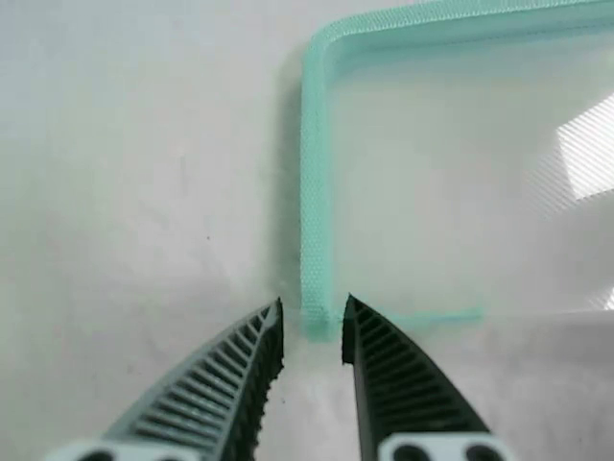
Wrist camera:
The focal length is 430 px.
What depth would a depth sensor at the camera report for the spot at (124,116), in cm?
Somewhere near 19.6 centimetres.
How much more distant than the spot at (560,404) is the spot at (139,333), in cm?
2.4 centimetres, approximately.
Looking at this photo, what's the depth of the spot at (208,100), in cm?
I'd estimate 19.2 centimetres.
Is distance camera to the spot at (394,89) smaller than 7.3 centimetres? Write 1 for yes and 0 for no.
0
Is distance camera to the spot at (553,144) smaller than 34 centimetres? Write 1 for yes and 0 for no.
1
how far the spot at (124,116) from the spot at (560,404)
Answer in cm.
I get 20.9 centimetres.
